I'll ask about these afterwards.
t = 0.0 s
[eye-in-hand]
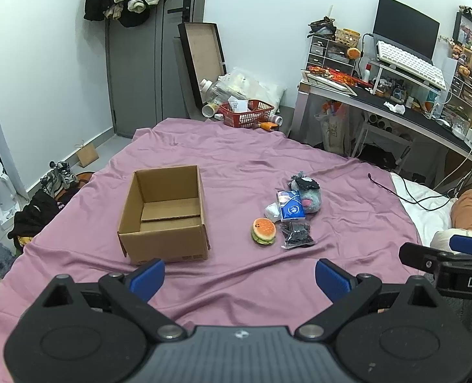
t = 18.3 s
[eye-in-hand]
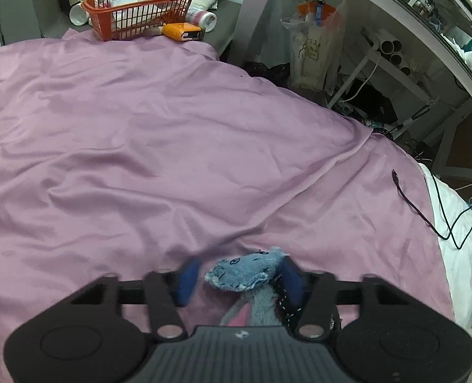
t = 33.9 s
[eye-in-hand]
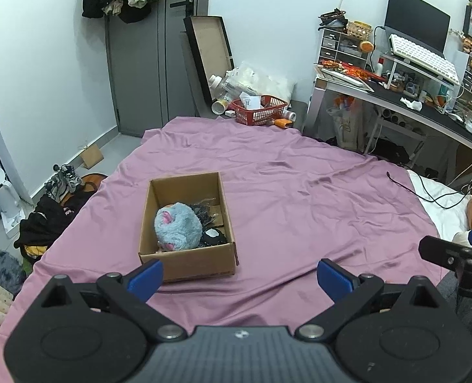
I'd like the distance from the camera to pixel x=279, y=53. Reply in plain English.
Estimated at 108.9cm.
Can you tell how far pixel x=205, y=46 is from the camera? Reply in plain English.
95.8cm, roughly.
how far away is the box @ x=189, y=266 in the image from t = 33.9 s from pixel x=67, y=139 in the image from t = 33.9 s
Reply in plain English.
143.4cm or so.
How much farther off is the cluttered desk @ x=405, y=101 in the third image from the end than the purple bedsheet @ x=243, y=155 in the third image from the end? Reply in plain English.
The gap is 13.6cm.
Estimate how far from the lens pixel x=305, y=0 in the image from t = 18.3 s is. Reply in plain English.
Somewhere near 49.7cm.
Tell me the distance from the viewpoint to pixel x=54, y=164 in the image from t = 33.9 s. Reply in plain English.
I'd estimate 120.7cm.
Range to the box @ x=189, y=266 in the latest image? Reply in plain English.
It's about 37.5cm away.
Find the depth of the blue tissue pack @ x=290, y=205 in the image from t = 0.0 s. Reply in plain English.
Close to 51.3cm.
